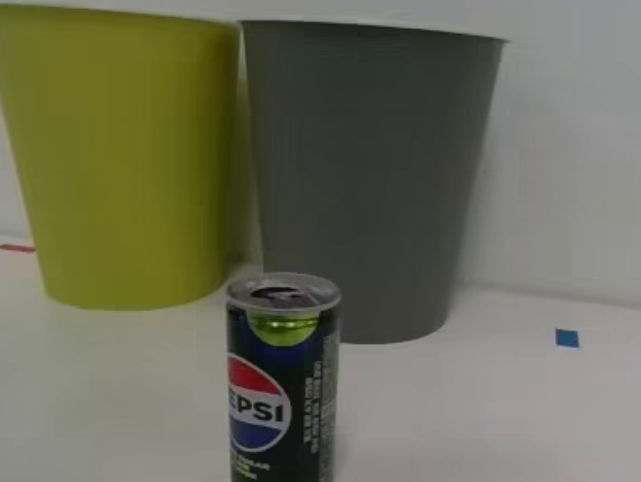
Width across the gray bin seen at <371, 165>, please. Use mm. 159 mm
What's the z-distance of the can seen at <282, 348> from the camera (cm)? 28.4 cm
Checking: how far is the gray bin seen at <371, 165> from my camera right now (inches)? 17.7 in
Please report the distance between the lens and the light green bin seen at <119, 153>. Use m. 0.492 m
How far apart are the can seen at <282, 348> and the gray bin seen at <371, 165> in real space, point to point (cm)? 20.9 cm
